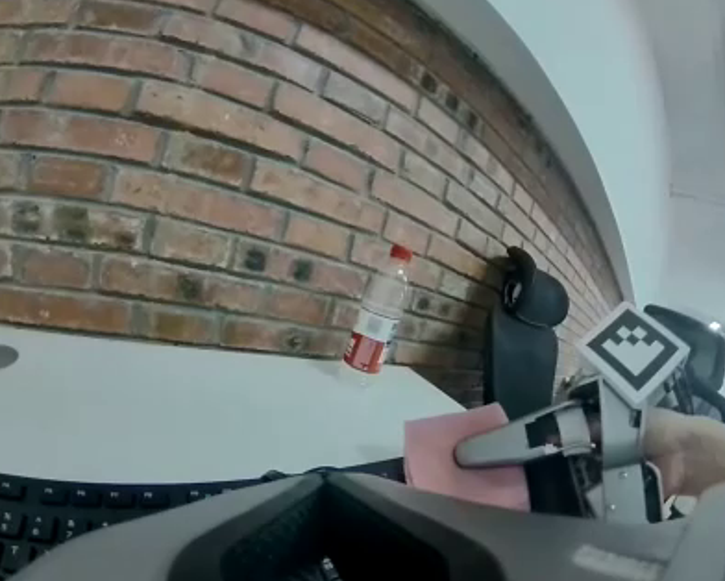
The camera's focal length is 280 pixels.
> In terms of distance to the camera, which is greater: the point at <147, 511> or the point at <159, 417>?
the point at <159, 417>
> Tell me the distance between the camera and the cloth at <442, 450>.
approx. 9 inches
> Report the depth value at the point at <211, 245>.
approx. 14 inches
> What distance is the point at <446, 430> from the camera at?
approx. 9 inches
